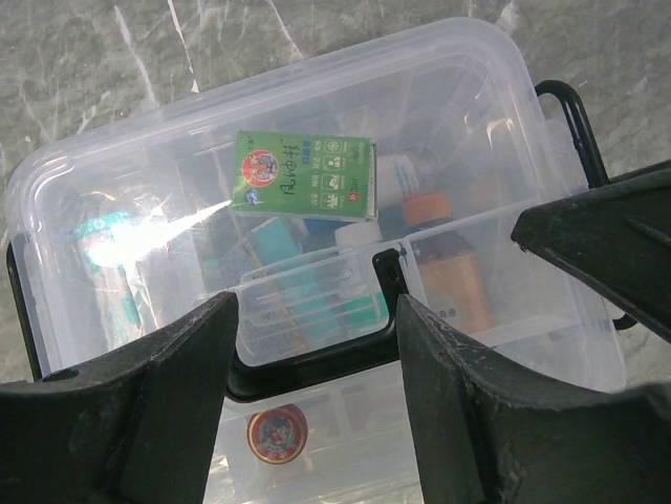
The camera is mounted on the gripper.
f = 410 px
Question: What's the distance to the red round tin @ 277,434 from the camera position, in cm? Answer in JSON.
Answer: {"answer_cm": 16.5}

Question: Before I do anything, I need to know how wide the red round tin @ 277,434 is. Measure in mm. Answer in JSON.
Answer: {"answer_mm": 24}

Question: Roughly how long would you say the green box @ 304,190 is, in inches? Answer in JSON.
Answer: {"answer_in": 2.2}

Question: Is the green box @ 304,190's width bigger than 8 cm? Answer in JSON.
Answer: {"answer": false}

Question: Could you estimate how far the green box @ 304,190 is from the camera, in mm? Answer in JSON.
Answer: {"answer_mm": 165}

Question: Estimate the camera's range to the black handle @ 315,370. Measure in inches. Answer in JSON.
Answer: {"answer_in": 6.0}

